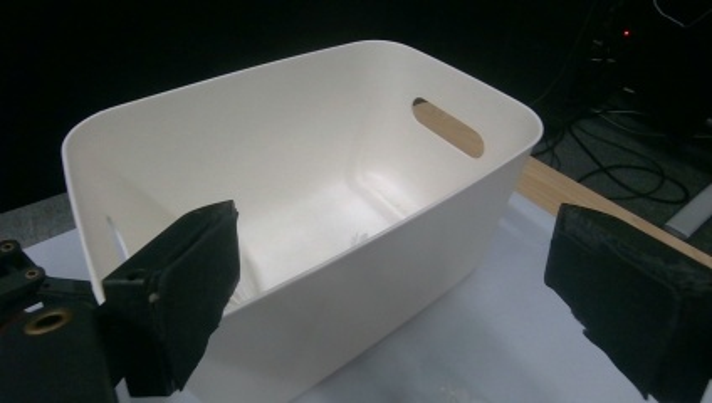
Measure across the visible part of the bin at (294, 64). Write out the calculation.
Real size ≈ 22.4 cm
Opposite edges: (276, 62), (359, 352)
Size in the image = √((359 - 276)² + (352 - 62)²) = 302 px
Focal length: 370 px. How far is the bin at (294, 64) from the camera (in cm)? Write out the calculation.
Distance from the camera = focal length × real size / size in the image = 370 × 22.4 / 302 = 27.4 cm
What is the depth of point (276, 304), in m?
0.15
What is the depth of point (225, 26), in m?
1.07
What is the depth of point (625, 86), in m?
1.75
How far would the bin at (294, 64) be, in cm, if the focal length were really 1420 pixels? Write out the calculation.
Distance from the camera = focal length × real size / size in the image = 1420 × 22.4 / 302 = 105.3 cm
